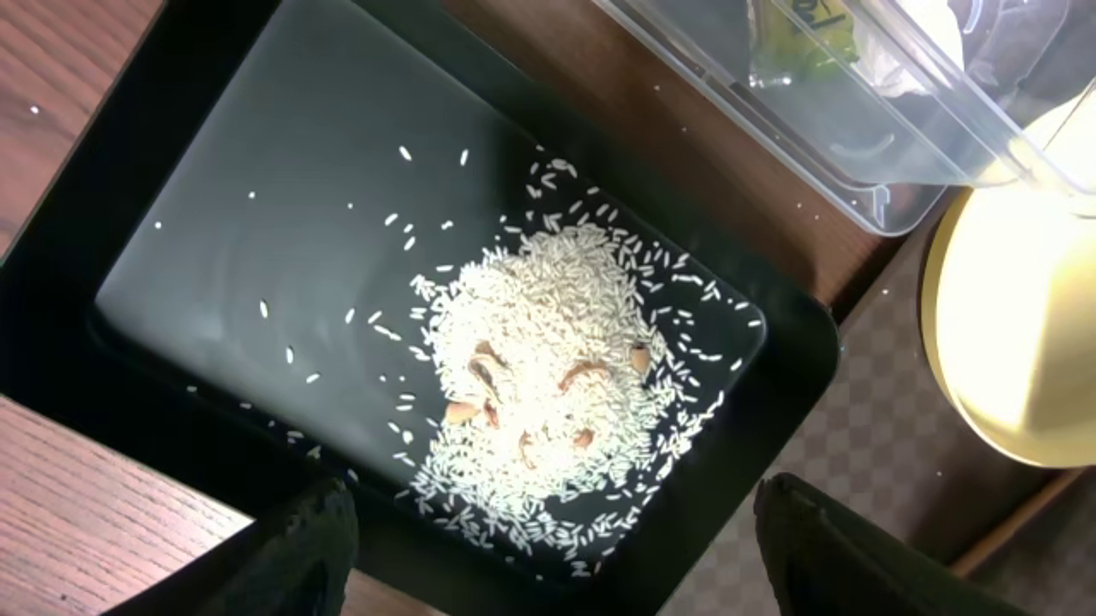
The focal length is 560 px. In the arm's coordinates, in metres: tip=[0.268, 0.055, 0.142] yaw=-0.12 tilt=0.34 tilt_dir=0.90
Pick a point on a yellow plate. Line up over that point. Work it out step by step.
Yellow plate: at (1028, 325)
Going straight down, the gripper lands at: (488, 331)
Error right in the picture ≈ 0.275 m
Error up in the picture ≈ -0.004 m
Picture right, in the arm's axes = (cos(yaw), sin(yaw)) = (cos(-0.12), sin(-0.12)) = (0.993, -0.120)
Picture up, in the arm's axes = (-sin(yaw), cos(yaw)) = (0.120, 0.993)
Move = error right × picture right + error up × picture up = 0.275 × (0.993, -0.120) + (-0.004) × (0.120, 0.993) = (0.273, -0.037) m
Goal = tip + move = (0.268, 0.055) + (0.273, -0.037) = (0.541, 0.018) m
Length of the move = √(0.273² + (-0.037)²) = 0.275 m
Lined up before moving (within 0.02 m)? 0.275 ≥ 0.02, so no
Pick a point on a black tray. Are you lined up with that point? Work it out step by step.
Black tray: at (257, 223)
Going straight down, the gripper lands at: (488, 331)
Error right in the picture ≈ -0.089 m
Error up in the picture ≈ 0.046 m
Picture right, in the arm's axes = (cos(yaw), sin(yaw)) = (cos(-0.12), sin(-0.12)) = (0.993, -0.120)
Picture up, in the arm's axes = (-sin(yaw), cos(yaw)) = (0.120, 0.993)
Move = error right × picture right + error up × picture up = -0.089 × (0.993, -0.120) + 0.046 × (0.120, 0.993) = (-0.083, 0.056) m
Goal = tip + move = (0.268, 0.055) + (-0.083, 0.056) = (0.185, 0.111) m
Length of the move = √((-0.083)² + 0.056²) = 0.100 m
Lined up (within 0.02 m)? 0.100 ≥ 0.02, so no
